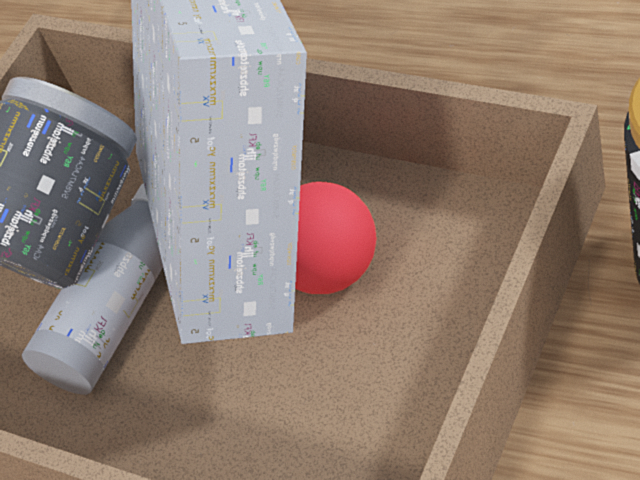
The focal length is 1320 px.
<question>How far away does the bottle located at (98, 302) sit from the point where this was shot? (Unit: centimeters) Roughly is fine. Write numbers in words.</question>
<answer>seventy-nine centimetres</answer>
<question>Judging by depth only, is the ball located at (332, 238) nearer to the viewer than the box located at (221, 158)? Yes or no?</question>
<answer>no</answer>
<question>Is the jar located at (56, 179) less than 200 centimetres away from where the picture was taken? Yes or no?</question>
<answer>yes</answer>
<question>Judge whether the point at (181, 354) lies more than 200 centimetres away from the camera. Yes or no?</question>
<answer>no</answer>
